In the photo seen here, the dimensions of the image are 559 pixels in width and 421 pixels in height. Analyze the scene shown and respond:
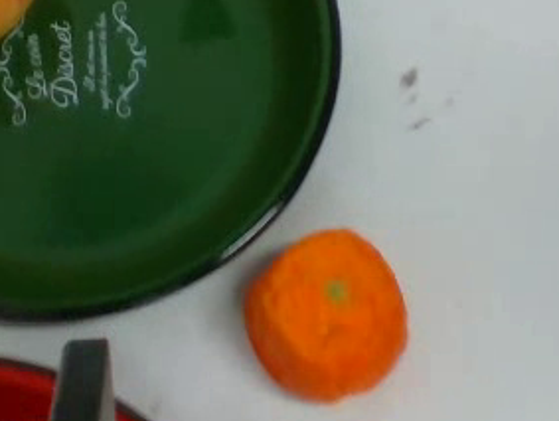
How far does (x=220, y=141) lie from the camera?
48.2 centimetres

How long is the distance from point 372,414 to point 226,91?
14.2 cm

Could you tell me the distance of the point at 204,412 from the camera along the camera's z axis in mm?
454

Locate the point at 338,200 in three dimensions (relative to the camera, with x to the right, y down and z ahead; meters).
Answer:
(0.024, -0.004, 0.481)

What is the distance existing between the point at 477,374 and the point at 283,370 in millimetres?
78

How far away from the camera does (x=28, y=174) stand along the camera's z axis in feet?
1.559

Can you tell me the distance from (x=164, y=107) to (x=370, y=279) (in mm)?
119

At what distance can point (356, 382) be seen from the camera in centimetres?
42.8

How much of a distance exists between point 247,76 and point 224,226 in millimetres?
67

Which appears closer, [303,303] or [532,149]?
[303,303]

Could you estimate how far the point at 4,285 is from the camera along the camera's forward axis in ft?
1.478

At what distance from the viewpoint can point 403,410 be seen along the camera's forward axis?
457 mm

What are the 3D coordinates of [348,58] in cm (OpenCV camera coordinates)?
(2.8, -6.3, 49.9)

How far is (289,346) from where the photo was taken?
1.383 feet

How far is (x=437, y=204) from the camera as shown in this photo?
48.1 centimetres

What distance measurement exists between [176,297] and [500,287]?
12.6cm

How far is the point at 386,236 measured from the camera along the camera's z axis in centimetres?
47.7

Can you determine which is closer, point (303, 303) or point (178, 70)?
point (303, 303)

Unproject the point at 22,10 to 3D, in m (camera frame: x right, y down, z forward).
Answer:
(-0.103, -0.081, 0.476)

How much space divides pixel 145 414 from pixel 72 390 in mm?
299
